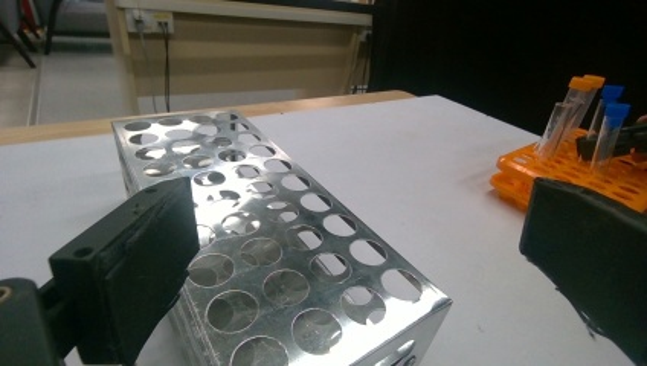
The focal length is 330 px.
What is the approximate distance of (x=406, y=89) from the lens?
159.5 cm

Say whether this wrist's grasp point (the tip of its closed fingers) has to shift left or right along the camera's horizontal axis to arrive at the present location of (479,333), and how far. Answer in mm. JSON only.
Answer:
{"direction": "right", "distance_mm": 95}

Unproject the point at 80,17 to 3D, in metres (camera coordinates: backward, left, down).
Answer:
(-3.068, 2.270, -1.548)

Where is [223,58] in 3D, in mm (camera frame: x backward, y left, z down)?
(-1553, 468, -585)

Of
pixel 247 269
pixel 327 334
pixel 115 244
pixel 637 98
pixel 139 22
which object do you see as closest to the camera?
pixel 115 244

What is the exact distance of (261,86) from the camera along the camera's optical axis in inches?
68.17

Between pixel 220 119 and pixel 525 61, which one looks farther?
pixel 525 61

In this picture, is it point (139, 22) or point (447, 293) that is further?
point (139, 22)

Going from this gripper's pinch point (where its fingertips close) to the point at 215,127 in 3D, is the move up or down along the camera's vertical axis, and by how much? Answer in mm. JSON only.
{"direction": "up", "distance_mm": 47}

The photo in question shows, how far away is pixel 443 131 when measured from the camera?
0.54m

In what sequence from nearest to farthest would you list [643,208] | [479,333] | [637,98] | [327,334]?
[327,334]
[479,333]
[643,208]
[637,98]

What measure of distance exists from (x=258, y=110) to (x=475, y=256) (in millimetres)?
422

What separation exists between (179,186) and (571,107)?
43.9 centimetres

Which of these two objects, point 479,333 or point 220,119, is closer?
point 479,333

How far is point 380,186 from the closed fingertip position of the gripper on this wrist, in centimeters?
26.1

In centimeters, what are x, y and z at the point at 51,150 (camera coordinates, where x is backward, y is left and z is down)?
(-34.4, 28.5, -3.4)

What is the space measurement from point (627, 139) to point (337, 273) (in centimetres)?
37.6

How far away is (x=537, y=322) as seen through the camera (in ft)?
0.77

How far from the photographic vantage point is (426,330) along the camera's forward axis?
0.15 meters

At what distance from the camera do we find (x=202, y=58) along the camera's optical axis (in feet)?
4.93

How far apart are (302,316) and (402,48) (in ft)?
5.18

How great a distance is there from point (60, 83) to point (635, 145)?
3114 mm

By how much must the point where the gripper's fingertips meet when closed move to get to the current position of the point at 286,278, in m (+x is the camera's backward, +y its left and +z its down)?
(-0.034, 0.026, 0.040)

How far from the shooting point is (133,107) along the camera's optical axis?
147.9cm

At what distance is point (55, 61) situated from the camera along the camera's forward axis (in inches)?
110.08

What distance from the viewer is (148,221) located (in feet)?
0.23

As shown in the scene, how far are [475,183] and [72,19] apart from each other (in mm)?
3961
